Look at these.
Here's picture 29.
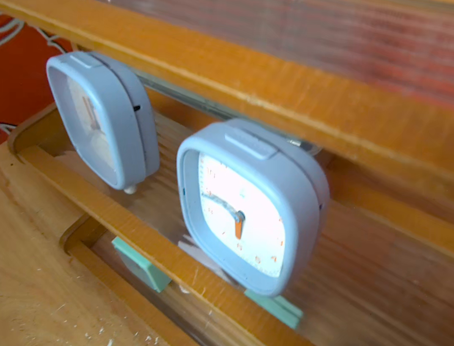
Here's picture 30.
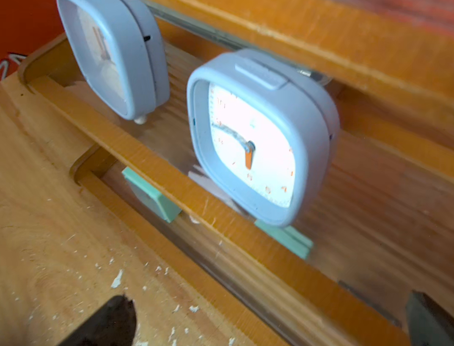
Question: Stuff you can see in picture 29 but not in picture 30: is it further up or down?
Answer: Up

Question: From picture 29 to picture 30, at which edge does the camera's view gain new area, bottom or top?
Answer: Bottom

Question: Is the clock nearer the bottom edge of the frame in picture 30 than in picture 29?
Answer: No

